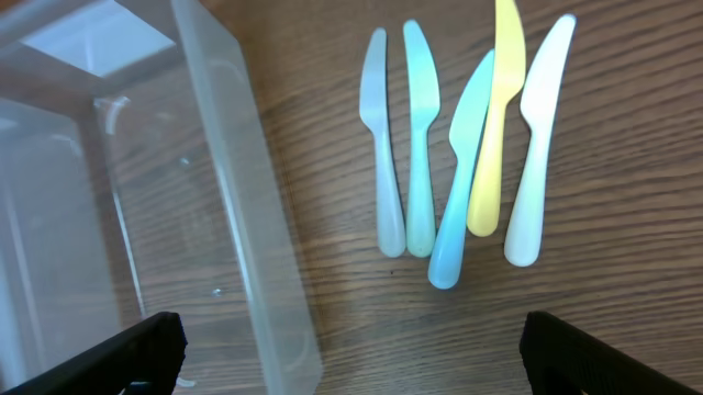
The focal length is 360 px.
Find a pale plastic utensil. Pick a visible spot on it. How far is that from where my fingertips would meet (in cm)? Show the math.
Where the fingertips would meet: at (347, 327), depth ≈ 9.5 cm
Pale plastic utensil: at (543, 83), depth ≈ 24.7 cm
Ahead = object depth − fingertip depth = 24.7 − 9.5 = 15.2 cm
Right of the fingertips ≈ 13.6 cm
Down from the fingertips ≈ -11.3 cm
Straight-line distance = √(ahead² + right² + down²) = √(15.2² + 13.6² + (-11.3)²) = 23.3 cm
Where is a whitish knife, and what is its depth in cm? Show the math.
Location: (371, 94)
Opposite edges: (370, 42), (390, 255)
Span in the image = √((390 − 370)² + (255 − 42)²) = 214 px
Real span ≈ 16.6 cm
Depth = focal length × real span / span in the image = 360 × 16.6 / 214 = 27.9 cm
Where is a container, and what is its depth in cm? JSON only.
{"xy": [145, 229], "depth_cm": 32.7}
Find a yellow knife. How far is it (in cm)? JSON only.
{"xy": [509, 67], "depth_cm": 25.2}
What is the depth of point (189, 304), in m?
0.32
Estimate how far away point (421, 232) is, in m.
0.27
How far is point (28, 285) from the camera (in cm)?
25.9
